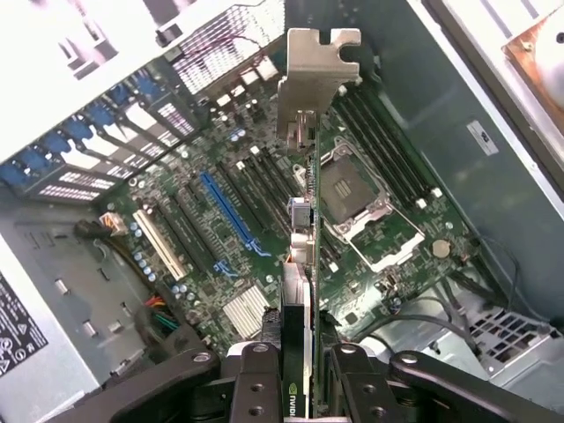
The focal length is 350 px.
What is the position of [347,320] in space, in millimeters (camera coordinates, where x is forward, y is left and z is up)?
(375, -72, -114)

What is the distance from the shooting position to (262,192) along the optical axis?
38.1 cm

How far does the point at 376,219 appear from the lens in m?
0.370

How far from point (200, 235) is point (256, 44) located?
0.202 m

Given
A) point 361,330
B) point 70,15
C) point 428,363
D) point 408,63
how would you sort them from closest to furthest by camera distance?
point 428,363 < point 408,63 < point 361,330 < point 70,15

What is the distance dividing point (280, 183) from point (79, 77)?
0.782ft

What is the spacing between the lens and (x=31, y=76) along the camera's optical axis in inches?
15.61

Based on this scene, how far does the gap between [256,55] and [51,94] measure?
0.800ft

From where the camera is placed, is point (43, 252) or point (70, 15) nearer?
point (43, 252)

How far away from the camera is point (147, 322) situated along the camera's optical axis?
312mm

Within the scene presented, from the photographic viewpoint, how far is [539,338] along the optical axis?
30.0 centimetres

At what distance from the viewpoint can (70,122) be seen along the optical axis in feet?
0.853

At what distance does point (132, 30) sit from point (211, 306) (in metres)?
0.332

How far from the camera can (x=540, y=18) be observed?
0.412 meters

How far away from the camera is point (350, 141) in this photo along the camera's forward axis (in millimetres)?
383

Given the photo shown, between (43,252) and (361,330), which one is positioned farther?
(361,330)

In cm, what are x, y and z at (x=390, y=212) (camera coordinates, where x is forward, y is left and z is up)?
(37.4, -11.8, 0.3)

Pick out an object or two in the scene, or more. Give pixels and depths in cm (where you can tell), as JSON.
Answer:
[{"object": "motherboard", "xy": [202, 256], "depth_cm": 38.0}, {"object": "gpu", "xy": [300, 220]}]
